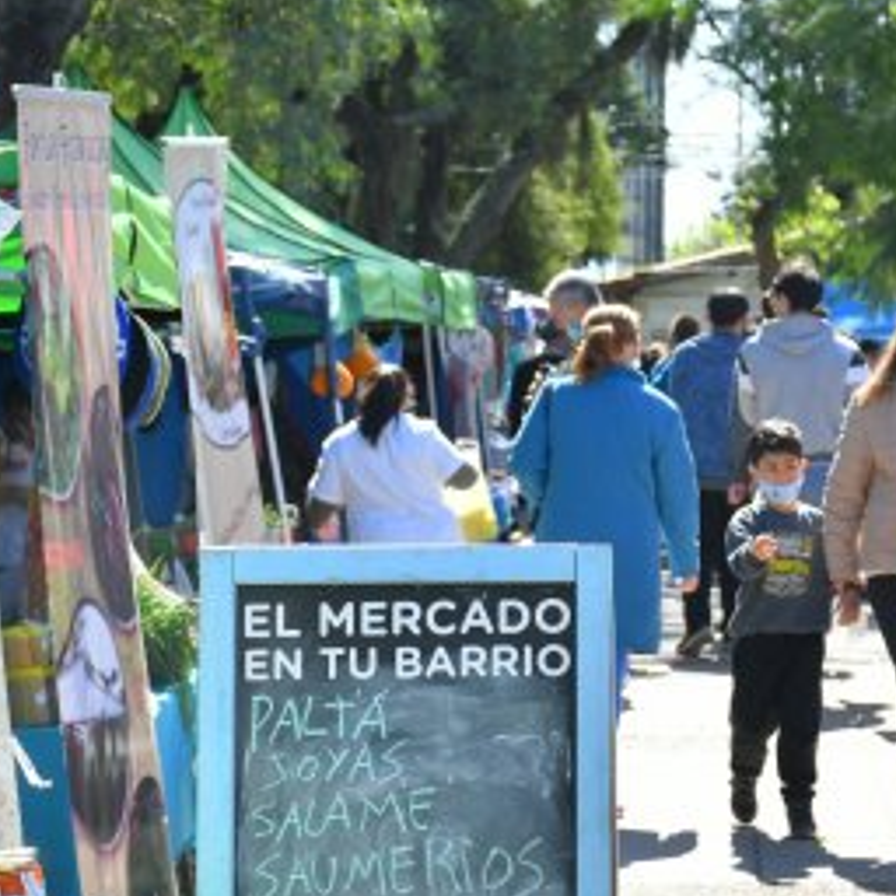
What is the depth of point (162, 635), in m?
8.461
